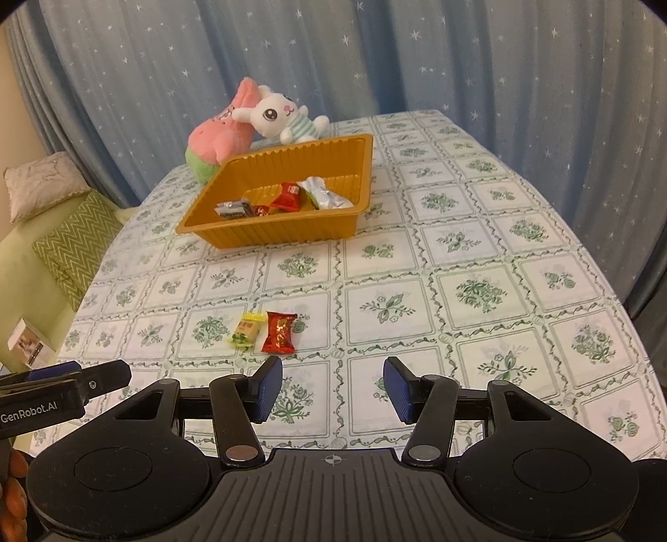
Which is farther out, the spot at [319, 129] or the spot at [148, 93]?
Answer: the spot at [148, 93]
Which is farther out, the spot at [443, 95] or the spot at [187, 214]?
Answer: the spot at [443, 95]
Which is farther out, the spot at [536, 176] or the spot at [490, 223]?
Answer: the spot at [536, 176]
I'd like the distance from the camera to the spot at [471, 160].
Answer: 46.8 cm
